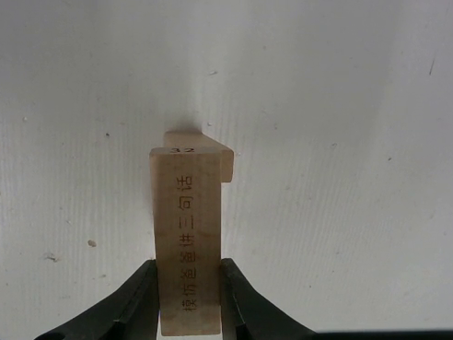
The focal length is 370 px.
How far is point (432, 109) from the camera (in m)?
0.25
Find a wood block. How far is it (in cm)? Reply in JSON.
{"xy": [184, 172], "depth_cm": 13.1}
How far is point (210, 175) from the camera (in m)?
0.13
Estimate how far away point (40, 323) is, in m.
0.25
